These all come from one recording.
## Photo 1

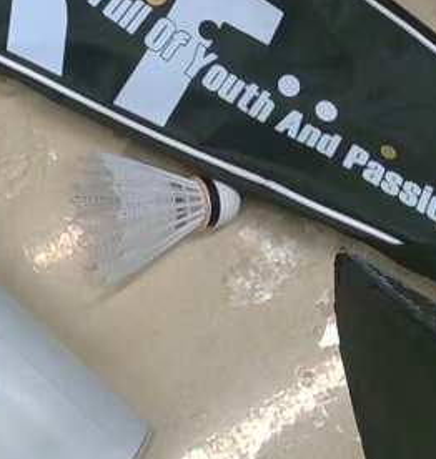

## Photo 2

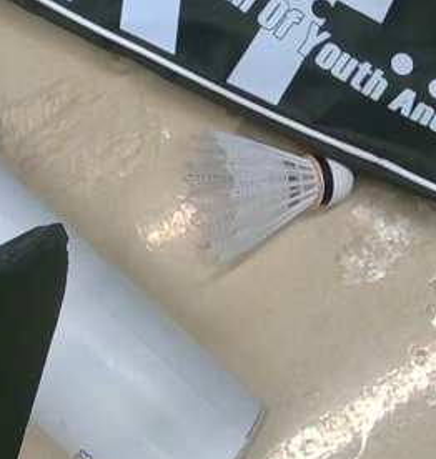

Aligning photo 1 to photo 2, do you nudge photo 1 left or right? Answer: right
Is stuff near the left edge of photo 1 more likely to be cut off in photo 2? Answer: no
